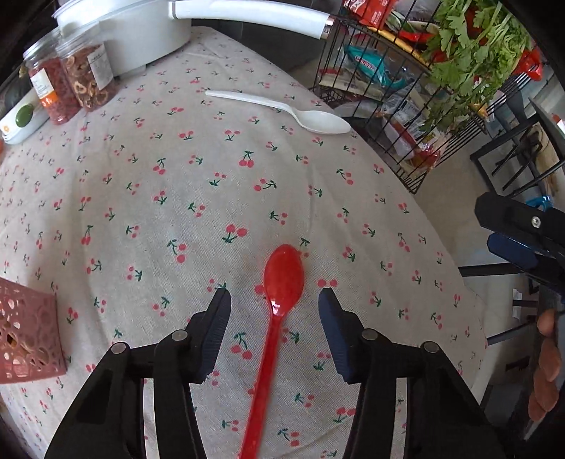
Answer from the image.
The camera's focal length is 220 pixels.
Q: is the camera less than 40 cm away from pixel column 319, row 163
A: Yes.
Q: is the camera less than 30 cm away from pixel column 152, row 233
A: Yes.
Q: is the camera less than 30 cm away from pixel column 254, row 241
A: Yes.
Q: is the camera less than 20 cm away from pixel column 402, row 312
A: Yes.
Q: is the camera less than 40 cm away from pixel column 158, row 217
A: Yes.
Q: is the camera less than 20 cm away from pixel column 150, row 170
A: Yes.
